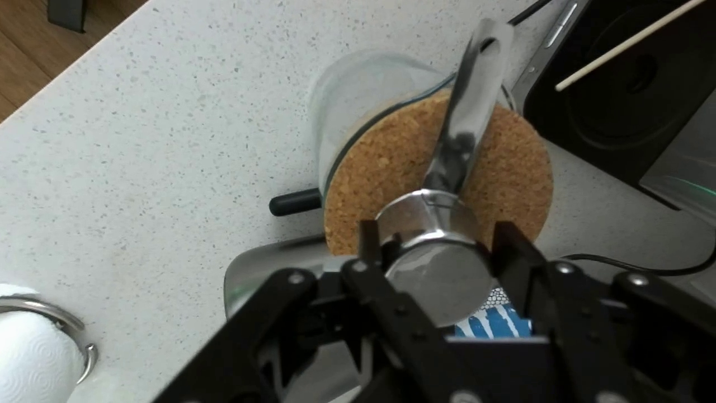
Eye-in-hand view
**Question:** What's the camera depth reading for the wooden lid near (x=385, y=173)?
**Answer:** Approximately 7.1 inches

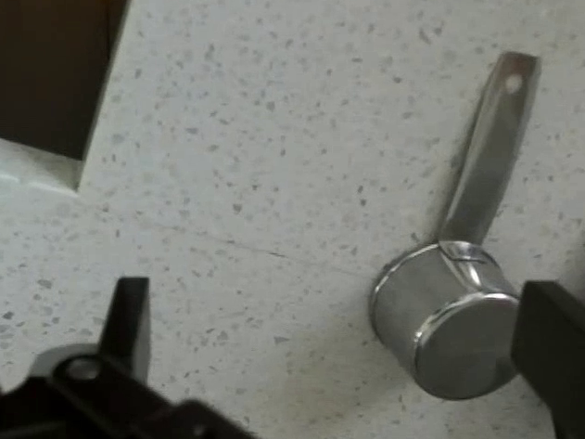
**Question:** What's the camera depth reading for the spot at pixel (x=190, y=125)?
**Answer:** Approximately 8.8 inches

